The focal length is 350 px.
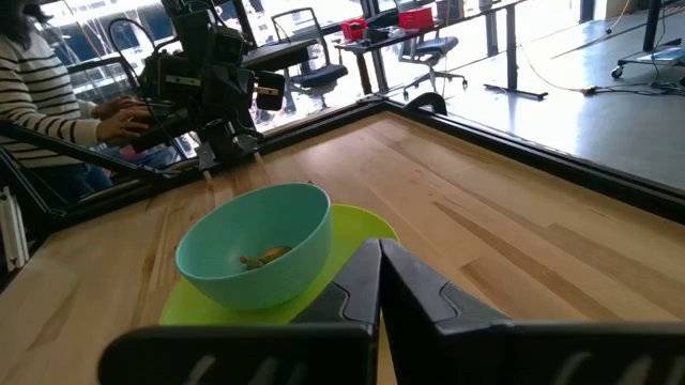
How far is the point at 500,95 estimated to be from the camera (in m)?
3.380

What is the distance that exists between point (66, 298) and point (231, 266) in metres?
0.262

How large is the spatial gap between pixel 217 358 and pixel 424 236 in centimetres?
36.5

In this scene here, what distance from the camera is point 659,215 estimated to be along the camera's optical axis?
1.068ft

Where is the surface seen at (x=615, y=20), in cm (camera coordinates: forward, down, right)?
(427.2, -215.2, 331.8)

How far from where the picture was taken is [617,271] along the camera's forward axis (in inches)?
11.28

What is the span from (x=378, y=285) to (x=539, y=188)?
1.314 feet

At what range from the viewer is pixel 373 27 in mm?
2867

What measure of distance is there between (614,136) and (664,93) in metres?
0.803

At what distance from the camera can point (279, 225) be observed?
0.392 meters

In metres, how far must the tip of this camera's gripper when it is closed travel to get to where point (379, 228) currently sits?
0.284

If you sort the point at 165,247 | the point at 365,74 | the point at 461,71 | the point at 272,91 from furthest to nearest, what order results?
the point at 461,71
the point at 365,74
the point at 272,91
the point at 165,247

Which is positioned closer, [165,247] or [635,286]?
[635,286]

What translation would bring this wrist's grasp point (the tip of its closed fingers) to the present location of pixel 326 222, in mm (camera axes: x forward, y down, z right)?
(199, 7, -30)

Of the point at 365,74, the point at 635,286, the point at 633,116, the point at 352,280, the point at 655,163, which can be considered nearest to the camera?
the point at 352,280

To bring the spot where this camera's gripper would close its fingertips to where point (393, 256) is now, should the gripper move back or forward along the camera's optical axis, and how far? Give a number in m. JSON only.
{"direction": "back", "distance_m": 0.019}

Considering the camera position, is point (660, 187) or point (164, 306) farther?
point (164, 306)

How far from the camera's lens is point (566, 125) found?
252.4cm

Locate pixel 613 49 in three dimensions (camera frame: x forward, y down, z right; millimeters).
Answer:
(3649, -1532, 2813)

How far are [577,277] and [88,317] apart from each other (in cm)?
51.8

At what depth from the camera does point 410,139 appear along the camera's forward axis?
624 millimetres

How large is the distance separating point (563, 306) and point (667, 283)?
7.9 centimetres

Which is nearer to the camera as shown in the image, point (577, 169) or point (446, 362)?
point (446, 362)

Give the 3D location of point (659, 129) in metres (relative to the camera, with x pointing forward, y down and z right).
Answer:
(2.163, -0.403, 1.956)

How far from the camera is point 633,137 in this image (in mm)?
2168

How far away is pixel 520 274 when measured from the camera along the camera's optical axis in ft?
1.014

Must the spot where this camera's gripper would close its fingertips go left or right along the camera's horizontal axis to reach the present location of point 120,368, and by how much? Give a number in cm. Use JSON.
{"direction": "left", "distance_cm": 3.5}
